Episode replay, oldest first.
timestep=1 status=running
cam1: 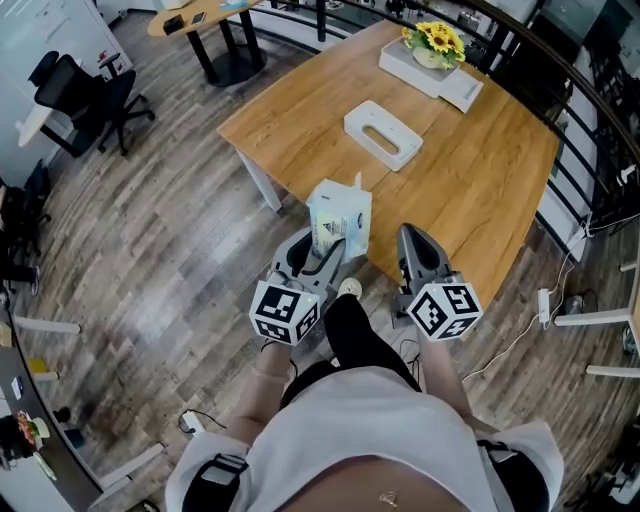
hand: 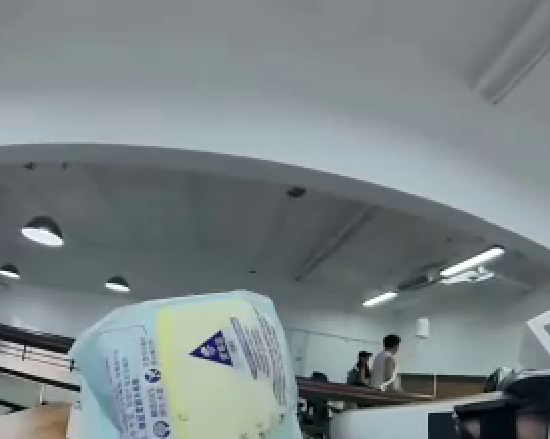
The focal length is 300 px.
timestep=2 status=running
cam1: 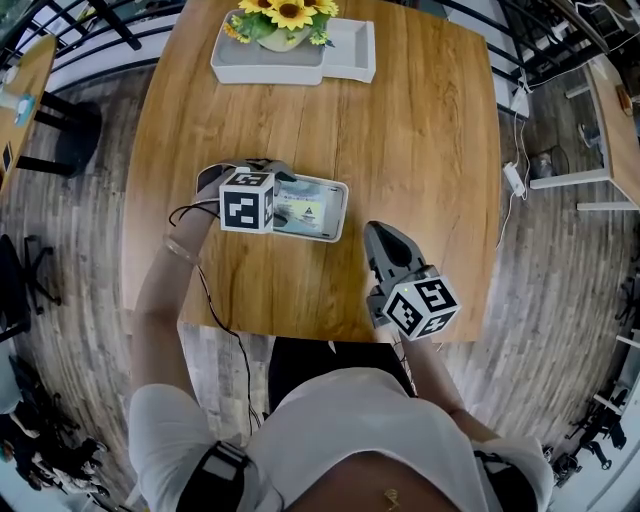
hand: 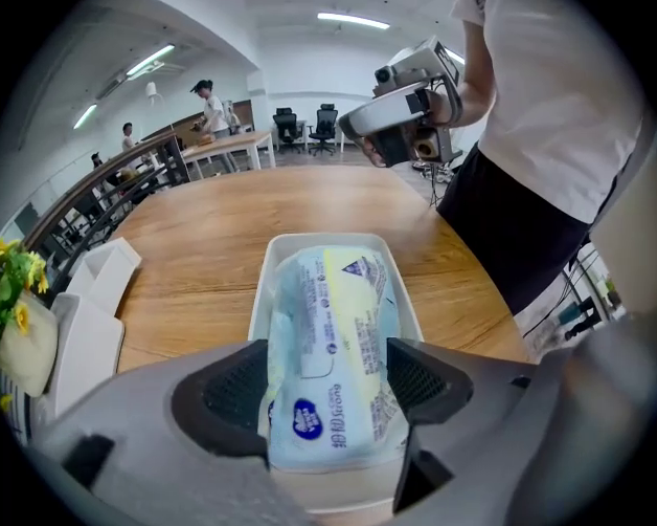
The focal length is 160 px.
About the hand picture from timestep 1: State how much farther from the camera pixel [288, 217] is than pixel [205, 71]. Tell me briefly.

Around 314 cm deeper.

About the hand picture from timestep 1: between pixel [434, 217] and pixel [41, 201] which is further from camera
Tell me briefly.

I'd go with pixel [41, 201].

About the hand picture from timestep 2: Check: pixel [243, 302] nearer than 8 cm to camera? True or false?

False.

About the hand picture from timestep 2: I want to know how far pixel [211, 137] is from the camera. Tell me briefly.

Looks like 127 cm.

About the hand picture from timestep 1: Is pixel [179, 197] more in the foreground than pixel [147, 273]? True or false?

True.

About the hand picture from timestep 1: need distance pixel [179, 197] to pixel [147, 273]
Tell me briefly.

Roughly 256 cm.

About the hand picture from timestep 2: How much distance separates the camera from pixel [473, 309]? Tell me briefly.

Looks like 18 cm.

